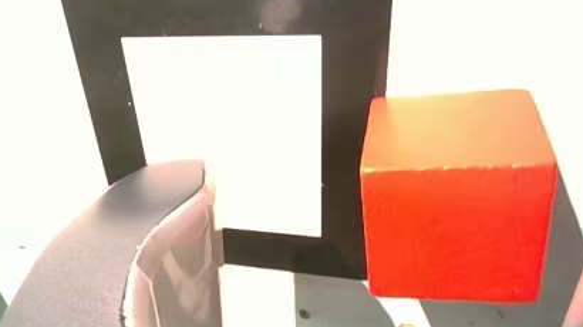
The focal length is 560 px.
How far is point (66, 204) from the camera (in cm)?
22.2
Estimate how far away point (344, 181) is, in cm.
17.7
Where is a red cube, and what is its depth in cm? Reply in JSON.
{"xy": [458, 167], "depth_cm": 12.0}
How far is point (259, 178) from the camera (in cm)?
18.6
